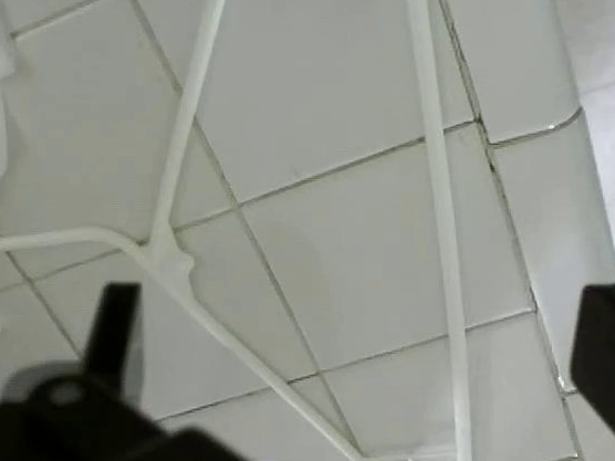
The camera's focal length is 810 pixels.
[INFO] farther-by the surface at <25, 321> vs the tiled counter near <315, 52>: 6.7 centimetres
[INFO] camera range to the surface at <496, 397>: 44.1 centimetres
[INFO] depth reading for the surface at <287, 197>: 36.9 centimetres
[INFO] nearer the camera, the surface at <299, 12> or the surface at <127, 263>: The surface at <299, 12>
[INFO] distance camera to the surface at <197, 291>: 39.5 centimetres
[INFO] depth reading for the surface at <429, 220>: 38.0 centimetres
